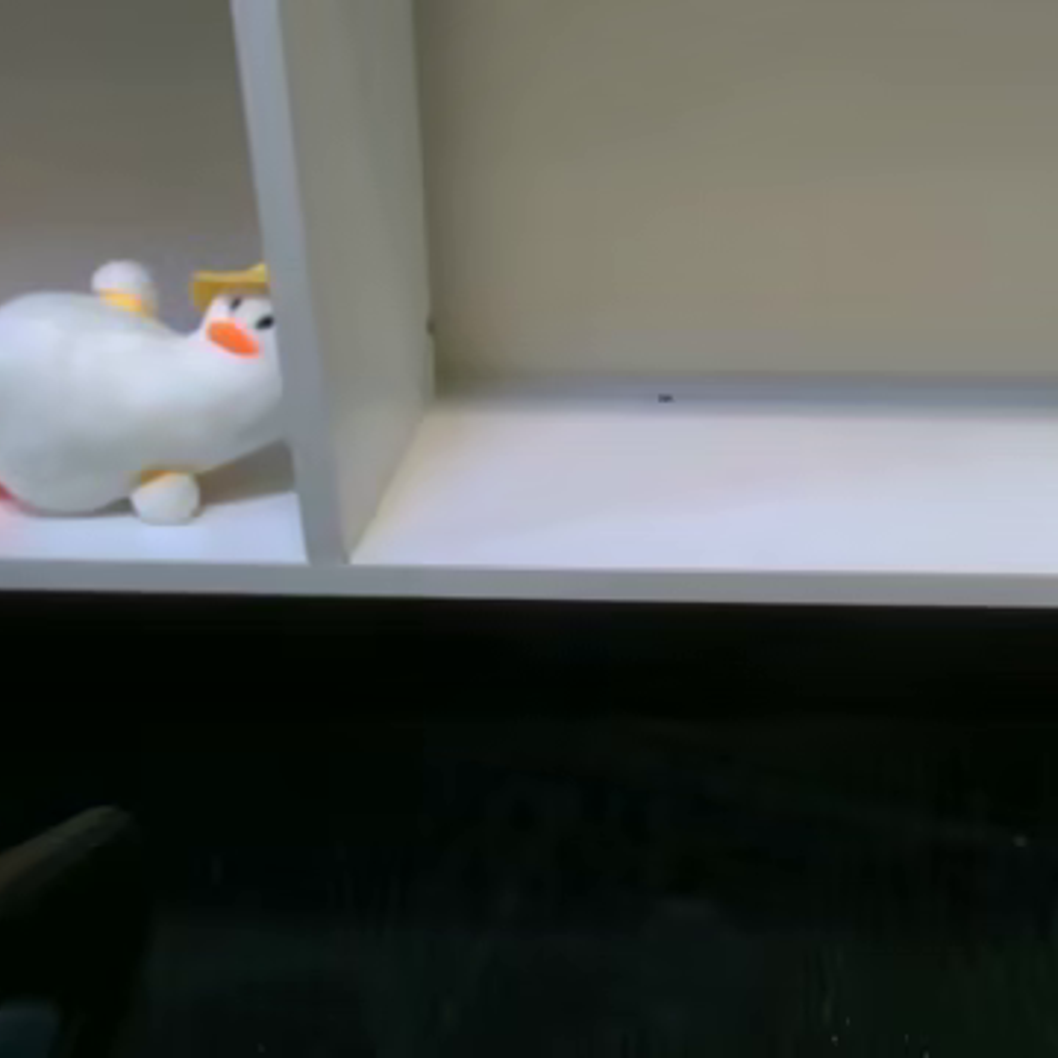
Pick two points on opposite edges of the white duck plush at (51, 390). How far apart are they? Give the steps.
True size: about 7.1 cm
Edges: (49, 510), (54, 296)
Apparent size = sqrt((54 - 49)^2 + (510 - 296)^2) = 214 px
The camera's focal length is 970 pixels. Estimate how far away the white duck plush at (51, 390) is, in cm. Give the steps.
Depth = focal length * true size / apparent size = 970 * 7.1 / 214 = 32.2 cm
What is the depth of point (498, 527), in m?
0.34
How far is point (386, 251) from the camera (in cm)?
35.9
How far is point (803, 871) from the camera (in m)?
0.30
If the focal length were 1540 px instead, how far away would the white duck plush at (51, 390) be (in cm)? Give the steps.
Depth = focal length * true size / apparent size = 1540 * 7.1 / 214 = 51.1 cm
